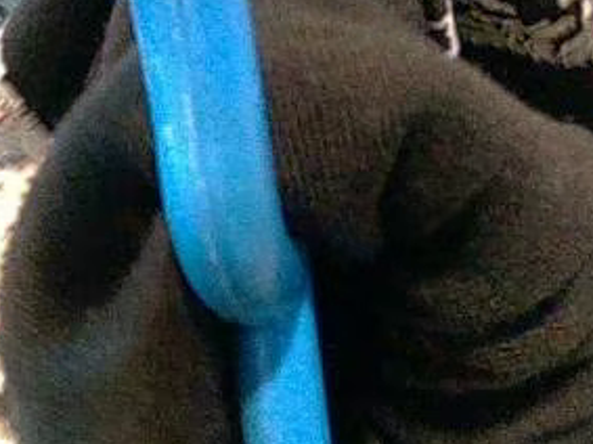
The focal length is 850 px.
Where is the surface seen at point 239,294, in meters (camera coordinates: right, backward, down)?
(-0.004, -0.065, 0.005)

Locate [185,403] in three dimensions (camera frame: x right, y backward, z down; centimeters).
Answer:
(-0.9, -7.1, 1.5)

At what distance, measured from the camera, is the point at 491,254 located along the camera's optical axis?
0.071m

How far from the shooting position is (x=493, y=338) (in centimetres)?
7.4

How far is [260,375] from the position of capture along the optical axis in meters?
0.068

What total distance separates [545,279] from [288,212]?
0.023 m

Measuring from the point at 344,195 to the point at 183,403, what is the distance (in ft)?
0.072

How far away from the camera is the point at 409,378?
7.9cm

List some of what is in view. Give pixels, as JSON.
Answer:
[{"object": "blue plastic hanger", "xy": [200, 122]}]

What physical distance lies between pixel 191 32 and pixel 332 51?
0.045 feet

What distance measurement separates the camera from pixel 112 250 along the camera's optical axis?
7.0 centimetres

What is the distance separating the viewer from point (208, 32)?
60mm

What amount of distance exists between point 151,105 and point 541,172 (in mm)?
32

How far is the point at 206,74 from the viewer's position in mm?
61

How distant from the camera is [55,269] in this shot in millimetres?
72
